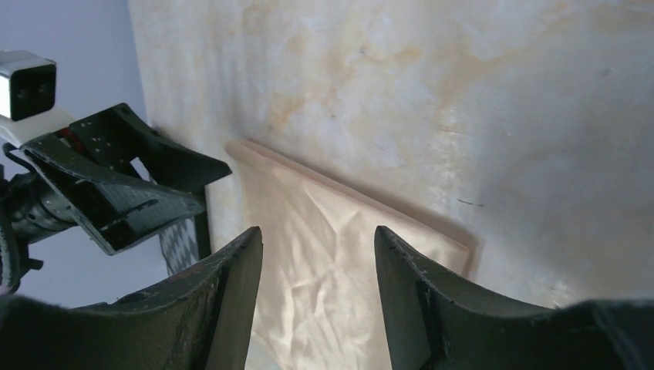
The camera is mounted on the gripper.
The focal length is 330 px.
Which is closer: point column 616, row 285, the napkin @ column 324, row 223?
Options: point column 616, row 285 | the napkin @ column 324, row 223
-> point column 616, row 285
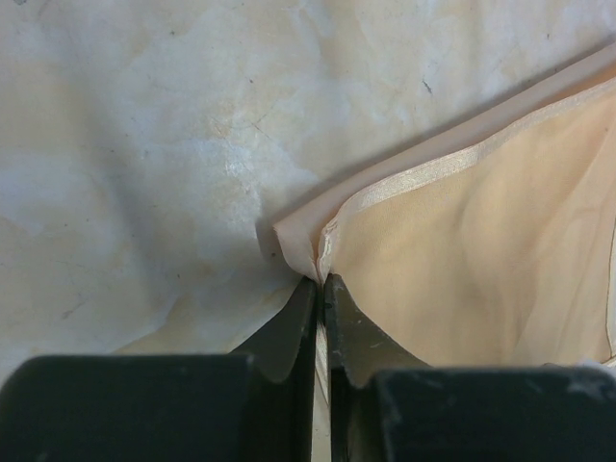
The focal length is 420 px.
Which is closer: the cloth @ column 484, row 240, point column 83, row 141?
Options: the cloth @ column 484, row 240 | point column 83, row 141
-> point column 83, row 141
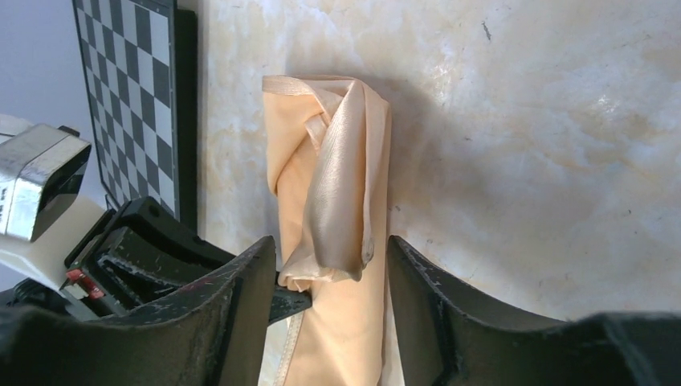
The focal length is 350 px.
Which is closer: the napkin @ column 337, row 169, point column 91, row 98?
Options: point column 91, row 98 | the napkin @ column 337, row 169
-> the napkin @ column 337, row 169
